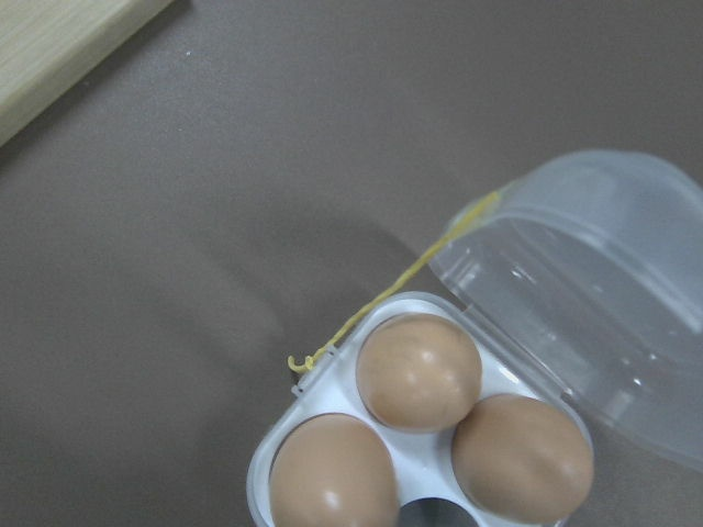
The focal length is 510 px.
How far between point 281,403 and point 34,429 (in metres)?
0.093

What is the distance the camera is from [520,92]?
0.825 ft

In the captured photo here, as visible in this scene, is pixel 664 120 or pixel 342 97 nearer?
pixel 342 97

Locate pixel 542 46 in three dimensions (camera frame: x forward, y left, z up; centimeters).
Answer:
(25.8, -9.6, 11.1)

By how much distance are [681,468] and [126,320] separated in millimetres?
253

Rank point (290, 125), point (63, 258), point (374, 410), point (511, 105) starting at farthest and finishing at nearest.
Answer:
point (511, 105)
point (290, 125)
point (63, 258)
point (374, 410)

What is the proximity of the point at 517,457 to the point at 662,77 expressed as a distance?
0.722 feet

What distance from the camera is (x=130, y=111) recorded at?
0.218m

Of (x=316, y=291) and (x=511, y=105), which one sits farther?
(x=511, y=105)

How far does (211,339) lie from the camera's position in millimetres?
209

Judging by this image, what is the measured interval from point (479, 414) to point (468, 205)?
0.324 ft

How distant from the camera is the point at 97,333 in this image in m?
0.202

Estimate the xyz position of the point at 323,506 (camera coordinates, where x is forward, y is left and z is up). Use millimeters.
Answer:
(153, 9, -72)

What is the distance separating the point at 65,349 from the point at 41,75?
0.353ft

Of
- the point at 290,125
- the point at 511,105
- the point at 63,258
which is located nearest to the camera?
the point at 63,258

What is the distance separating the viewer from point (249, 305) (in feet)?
0.700

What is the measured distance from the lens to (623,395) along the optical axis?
18.3cm

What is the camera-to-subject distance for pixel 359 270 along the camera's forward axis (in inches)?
8.80

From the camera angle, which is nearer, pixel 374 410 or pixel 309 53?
pixel 374 410

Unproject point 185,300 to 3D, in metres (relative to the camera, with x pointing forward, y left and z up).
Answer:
(0.210, 0.068, -0.014)

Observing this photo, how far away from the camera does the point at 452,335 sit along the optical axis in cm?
16.9

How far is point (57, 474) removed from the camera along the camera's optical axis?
7.55 inches

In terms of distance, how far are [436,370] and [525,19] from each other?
19.5 centimetres
